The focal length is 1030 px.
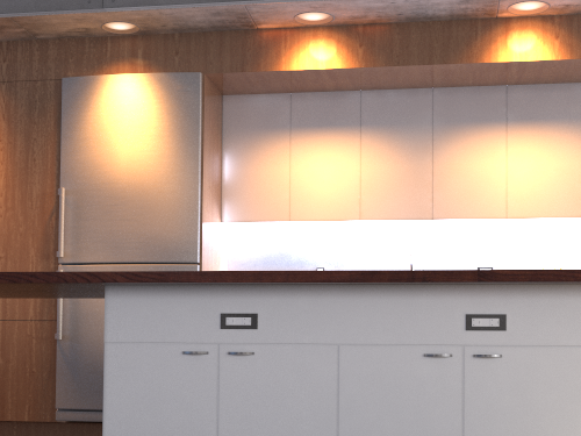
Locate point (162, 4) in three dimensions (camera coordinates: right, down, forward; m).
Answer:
(-0.78, -1.29, 6.37)

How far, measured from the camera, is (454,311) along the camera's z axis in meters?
4.26

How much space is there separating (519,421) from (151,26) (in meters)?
3.75

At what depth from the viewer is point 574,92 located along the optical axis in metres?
6.97

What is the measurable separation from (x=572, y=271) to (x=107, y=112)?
365 centimetres

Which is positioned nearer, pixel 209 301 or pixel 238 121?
pixel 209 301

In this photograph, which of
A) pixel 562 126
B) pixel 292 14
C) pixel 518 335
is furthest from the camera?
pixel 562 126

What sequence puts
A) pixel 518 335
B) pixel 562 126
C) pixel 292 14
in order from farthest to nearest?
pixel 562 126 → pixel 292 14 → pixel 518 335

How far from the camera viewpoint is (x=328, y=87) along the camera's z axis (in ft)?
23.4

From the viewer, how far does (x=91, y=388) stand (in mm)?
6557

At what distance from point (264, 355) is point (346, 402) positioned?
15.9 inches

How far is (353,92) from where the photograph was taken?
23.6 feet

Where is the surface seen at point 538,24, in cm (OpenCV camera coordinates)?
(152, -118, 651)

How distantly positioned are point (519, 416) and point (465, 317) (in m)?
0.46

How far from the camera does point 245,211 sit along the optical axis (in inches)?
283

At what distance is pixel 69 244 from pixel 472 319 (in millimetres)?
3323

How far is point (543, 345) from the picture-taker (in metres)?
4.20

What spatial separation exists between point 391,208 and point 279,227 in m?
0.84

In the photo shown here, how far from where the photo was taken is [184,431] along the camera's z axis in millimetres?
4365

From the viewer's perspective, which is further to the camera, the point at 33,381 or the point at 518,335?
the point at 33,381

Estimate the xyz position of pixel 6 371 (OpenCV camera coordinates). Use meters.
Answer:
(-1.89, 1.02, 6.72)

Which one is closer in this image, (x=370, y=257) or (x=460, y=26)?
(x=460, y=26)

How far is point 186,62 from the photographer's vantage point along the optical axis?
682cm
